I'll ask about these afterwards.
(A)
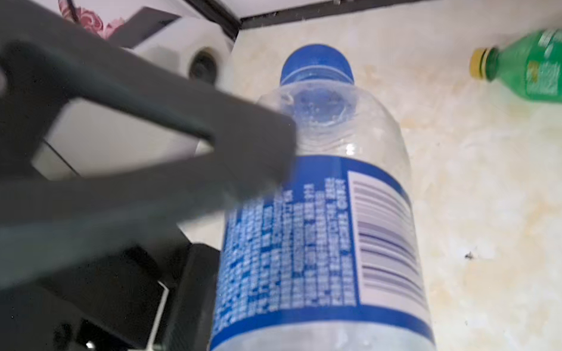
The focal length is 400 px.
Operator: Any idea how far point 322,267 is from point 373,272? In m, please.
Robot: Somewhere around 0.011 m.
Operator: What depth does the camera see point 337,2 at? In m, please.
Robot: Roughly 0.648 m.
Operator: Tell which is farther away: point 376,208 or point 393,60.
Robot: point 393,60
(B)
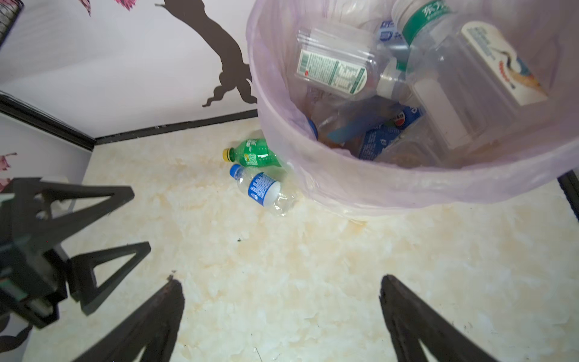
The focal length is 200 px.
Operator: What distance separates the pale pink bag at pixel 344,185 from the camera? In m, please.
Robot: 0.143 m, roughly.
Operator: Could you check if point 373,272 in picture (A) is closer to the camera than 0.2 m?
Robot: Yep
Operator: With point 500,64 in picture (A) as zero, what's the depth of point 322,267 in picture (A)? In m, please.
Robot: Just about -0.298 m.
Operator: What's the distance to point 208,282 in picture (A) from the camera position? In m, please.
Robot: Roughly 0.178 m from the viewpoint.
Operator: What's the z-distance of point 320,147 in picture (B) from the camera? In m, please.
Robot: Estimated at 0.132 m.
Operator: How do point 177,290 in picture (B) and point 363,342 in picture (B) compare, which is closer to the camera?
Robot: Point 177,290 in picture (B) is closer to the camera.
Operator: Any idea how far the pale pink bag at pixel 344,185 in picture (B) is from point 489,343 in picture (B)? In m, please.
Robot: The distance is about 0.370 m.
